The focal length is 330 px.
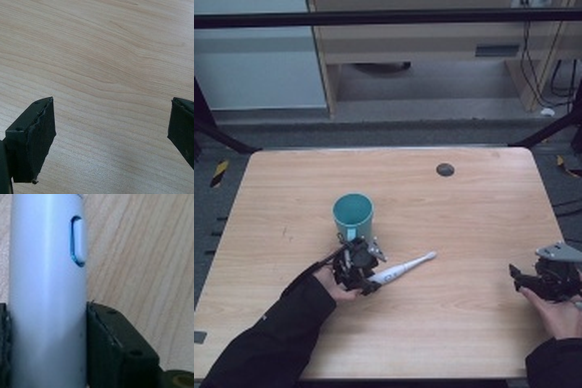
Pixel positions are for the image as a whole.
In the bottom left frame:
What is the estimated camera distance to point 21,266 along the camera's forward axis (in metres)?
0.090

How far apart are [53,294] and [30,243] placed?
0.016 meters

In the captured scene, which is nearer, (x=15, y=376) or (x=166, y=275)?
(x=15, y=376)

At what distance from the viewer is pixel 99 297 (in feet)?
0.396

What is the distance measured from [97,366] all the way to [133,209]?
66mm

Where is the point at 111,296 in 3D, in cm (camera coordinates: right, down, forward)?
(0.4, 0.2, 12.2)

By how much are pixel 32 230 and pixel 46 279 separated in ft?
0.048

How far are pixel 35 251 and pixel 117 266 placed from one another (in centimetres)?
4.2

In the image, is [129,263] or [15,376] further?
[129,263]

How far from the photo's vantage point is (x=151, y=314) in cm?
12.4

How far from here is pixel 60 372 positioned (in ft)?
0.283

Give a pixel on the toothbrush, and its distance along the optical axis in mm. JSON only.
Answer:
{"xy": [46, 305], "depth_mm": 87}

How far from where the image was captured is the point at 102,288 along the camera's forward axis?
0.398ft

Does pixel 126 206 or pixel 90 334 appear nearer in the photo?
pixel 90 334

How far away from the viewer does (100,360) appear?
0.284 ft

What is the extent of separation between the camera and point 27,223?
0.091 meters

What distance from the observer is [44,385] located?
0.085 m

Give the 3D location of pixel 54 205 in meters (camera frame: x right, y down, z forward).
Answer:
(-0.012, -0.024, 0.092)
